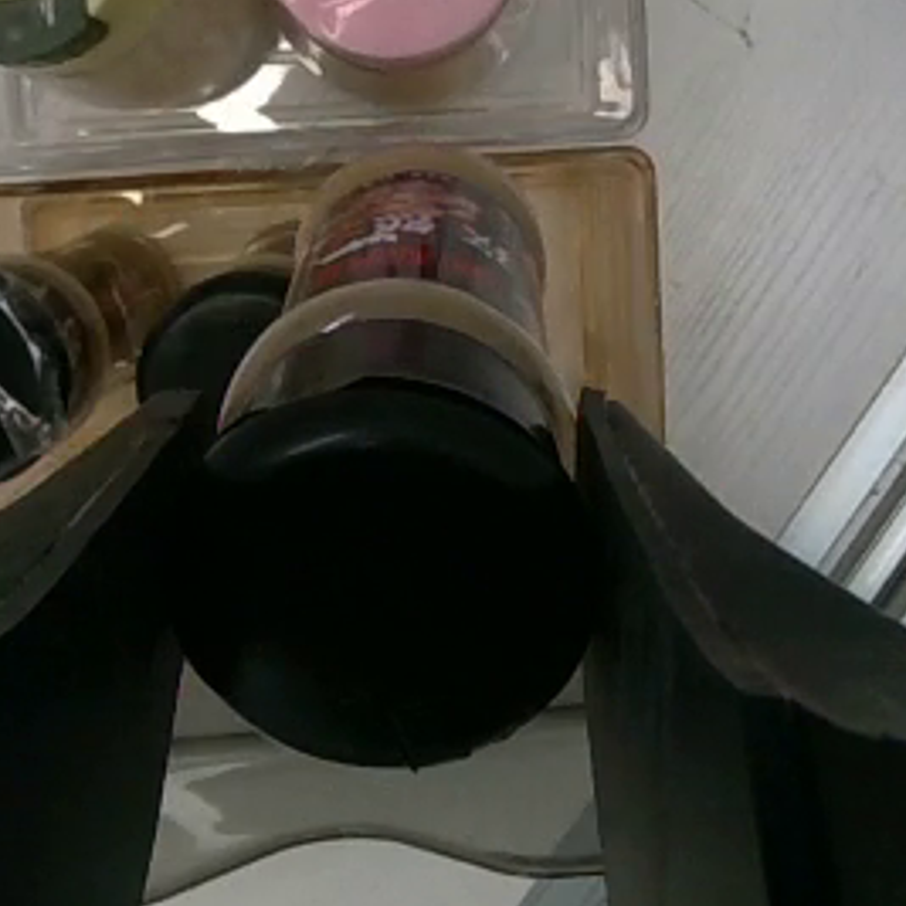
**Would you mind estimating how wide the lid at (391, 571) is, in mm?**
38 millimetres

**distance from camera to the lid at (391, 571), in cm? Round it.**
12 centimetres

